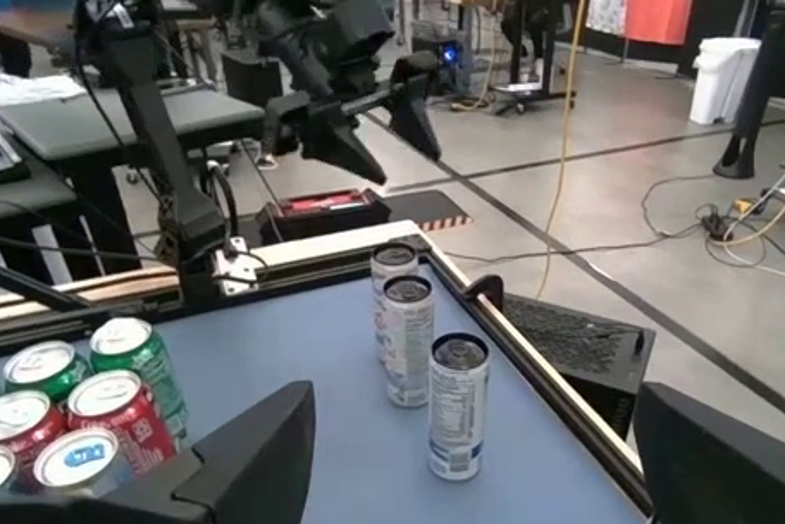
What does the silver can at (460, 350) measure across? I'd put it at 51 mm.
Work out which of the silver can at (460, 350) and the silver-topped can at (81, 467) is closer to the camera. The closer one is the silver-topped can.
